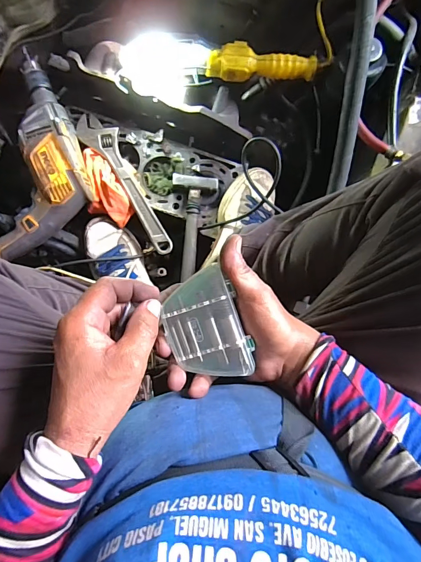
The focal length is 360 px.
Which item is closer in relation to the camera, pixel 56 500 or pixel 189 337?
pixel 56 500

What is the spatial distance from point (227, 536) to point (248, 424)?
8.6 centimetres

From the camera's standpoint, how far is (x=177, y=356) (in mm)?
325

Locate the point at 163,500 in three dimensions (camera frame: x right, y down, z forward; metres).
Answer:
(-0.031, 0.143, 0.234)

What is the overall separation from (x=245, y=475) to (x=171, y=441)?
0.064 meters

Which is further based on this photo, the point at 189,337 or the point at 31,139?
the point at 31,139

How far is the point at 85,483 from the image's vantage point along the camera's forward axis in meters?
0.257

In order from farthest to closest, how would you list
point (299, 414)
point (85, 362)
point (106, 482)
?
point (299, 414) > point (106, 482) > point (85, 362)

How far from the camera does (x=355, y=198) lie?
1.173 ft

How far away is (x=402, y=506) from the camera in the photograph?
26.9 centimetres

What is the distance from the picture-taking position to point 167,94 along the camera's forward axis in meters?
0.620

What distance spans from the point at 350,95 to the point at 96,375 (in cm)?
44.6

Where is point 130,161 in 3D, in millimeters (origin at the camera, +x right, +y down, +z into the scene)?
(-155, -232, 692)

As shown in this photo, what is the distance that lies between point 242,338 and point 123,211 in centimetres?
42.3

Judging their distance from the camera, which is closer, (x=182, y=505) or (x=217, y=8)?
(x=182, y=505)

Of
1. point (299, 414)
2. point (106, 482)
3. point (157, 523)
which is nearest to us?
point (157, 523)

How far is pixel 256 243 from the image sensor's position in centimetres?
51.1

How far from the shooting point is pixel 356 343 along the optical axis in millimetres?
319

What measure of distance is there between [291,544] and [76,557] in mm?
141

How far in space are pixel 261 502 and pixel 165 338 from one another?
0.498 ft

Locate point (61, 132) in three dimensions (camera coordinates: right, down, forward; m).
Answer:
(-0.249, -0.248, 0.595)

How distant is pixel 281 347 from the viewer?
0.311 metres

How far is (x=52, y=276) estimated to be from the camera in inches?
17.57
